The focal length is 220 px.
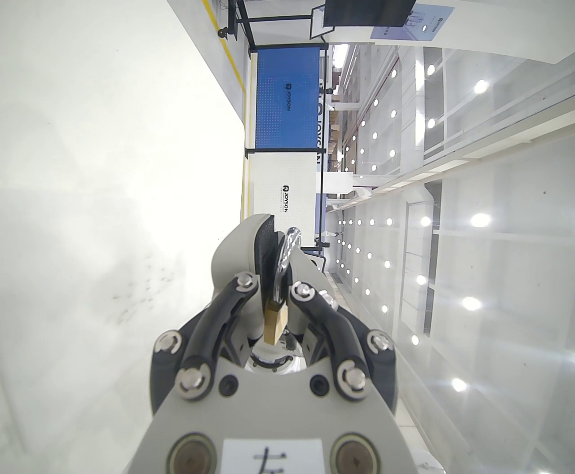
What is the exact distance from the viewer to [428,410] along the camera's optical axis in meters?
4.237

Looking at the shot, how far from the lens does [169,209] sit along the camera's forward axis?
1.062 feet

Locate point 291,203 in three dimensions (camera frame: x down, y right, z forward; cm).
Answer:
(-37.2, 13.4, 237.0)

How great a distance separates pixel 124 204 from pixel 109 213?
2.3 centimetres

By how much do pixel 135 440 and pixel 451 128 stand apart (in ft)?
19.873

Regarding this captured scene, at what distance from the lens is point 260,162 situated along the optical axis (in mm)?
2372

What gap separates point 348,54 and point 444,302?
7731 mm

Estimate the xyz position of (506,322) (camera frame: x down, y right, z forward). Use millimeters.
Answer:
(1349, 3545, 3085)

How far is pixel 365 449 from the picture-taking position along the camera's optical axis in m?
0.058

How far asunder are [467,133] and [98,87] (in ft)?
17.964

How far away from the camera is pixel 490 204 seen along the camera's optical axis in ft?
11.239

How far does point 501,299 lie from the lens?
323.3cm

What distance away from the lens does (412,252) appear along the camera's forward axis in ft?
17.237

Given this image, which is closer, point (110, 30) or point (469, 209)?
point (110, 30)

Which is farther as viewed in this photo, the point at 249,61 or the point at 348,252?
the point at 348,252

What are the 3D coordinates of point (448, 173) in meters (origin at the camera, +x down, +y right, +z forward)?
(-1.295, 3.447, 4.235)

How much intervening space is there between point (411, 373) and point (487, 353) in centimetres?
231.2

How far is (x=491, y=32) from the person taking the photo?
2046 millimetres

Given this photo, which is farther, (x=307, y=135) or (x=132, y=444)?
(x=307, y=135)

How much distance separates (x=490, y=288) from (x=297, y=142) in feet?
13.025

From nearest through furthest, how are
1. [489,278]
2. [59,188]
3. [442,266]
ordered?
[59,188], [489,278], [442,266]

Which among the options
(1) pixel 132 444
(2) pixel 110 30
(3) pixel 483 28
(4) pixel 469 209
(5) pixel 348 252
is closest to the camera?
(2) pixel 110 30

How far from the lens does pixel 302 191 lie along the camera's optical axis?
2345 millimetres
